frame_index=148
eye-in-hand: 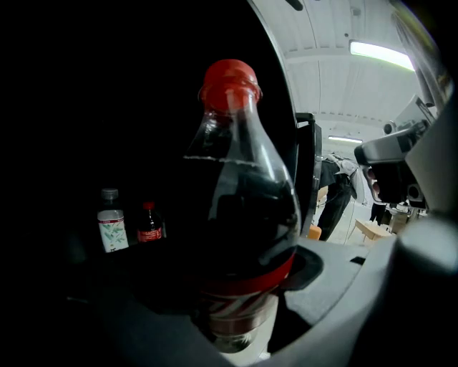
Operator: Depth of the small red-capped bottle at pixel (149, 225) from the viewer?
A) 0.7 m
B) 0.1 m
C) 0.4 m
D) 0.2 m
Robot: D) 0.2 m
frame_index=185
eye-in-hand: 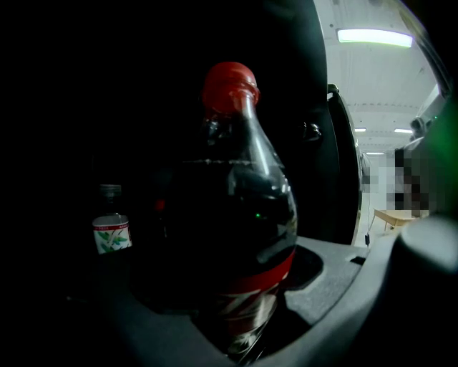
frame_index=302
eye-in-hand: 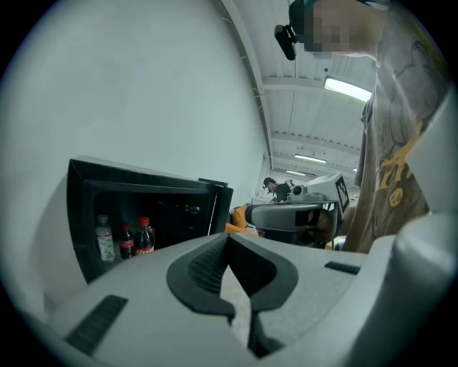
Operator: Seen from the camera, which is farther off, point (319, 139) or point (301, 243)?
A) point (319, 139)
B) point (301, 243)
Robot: A) point (319, 139)
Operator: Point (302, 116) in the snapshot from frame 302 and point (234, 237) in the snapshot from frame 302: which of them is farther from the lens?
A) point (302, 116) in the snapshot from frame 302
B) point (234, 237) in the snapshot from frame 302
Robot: A) point (302, 116) in the snapshot from frame 302
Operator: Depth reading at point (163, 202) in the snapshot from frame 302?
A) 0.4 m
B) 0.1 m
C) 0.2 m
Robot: A) 0.4 m
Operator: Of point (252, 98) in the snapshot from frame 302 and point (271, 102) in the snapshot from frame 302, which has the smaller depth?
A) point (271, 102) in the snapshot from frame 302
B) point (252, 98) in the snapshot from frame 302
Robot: B) point (252, 98) in the snapshot from frame 302
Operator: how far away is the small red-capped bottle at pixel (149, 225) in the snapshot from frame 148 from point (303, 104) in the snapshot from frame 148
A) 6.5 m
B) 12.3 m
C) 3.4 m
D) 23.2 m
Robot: C) 3.4 m
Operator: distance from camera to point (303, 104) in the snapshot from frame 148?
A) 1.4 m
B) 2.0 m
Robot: B) 2.0 m
